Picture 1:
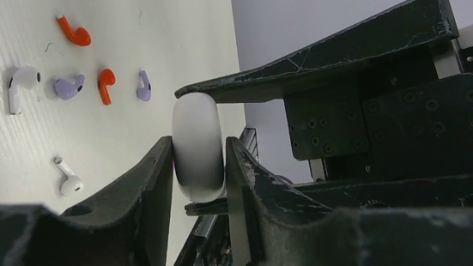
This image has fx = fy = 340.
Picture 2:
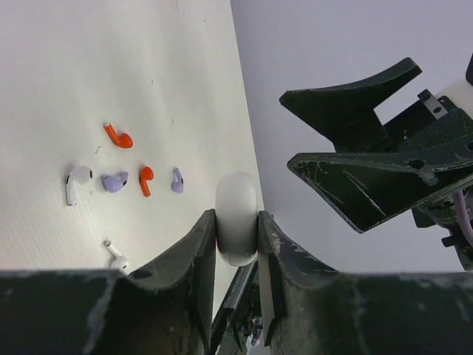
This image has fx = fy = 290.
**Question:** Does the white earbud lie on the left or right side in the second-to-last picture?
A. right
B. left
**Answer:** B

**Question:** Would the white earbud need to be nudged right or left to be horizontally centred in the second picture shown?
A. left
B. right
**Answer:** B

